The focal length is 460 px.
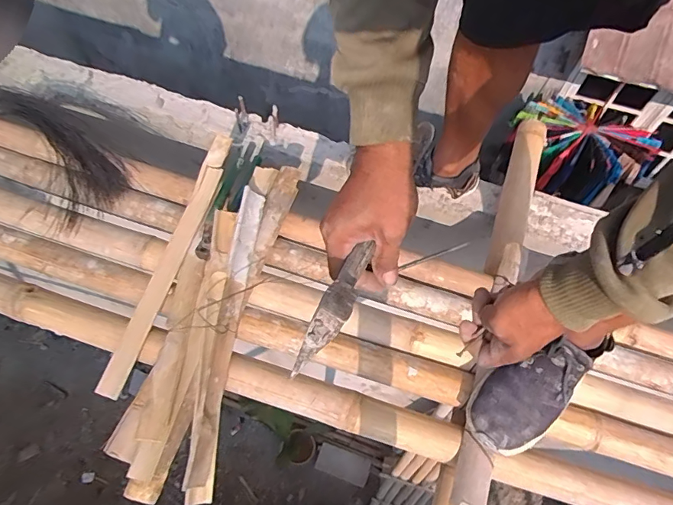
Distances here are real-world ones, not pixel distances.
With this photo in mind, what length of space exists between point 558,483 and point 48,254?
0.897 m

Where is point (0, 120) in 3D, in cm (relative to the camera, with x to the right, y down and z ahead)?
(-65.8, -25.8, 92.0)

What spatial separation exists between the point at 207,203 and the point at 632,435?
2.592ft

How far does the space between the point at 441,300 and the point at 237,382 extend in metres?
0.369

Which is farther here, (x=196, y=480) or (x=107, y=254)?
(x=107, y=254)

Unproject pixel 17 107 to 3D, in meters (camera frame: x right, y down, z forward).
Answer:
(-0.655, -0.297, 0.966)

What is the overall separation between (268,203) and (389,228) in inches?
17.46

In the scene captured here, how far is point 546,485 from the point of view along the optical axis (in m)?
0.662

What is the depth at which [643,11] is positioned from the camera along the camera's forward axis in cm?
60.2

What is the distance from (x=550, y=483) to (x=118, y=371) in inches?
26.35

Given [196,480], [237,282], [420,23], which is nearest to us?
[420,23]

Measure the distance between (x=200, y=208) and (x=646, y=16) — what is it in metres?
0.726

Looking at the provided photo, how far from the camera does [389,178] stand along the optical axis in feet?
1.316

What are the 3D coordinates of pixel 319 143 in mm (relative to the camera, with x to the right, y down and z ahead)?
(-40, -260, 1104)

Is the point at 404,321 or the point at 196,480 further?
the point at 404,321

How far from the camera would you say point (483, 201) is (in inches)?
40.80

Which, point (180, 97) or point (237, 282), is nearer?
point (237, 282)

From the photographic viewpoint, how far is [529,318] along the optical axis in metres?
0.398

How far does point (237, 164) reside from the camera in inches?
35.02

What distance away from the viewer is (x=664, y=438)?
0.681m

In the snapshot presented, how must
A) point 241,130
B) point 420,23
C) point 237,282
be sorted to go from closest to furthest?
point 420,23 → point 237,282 → point 241,130

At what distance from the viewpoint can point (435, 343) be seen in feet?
2.474

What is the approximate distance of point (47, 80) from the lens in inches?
45.96
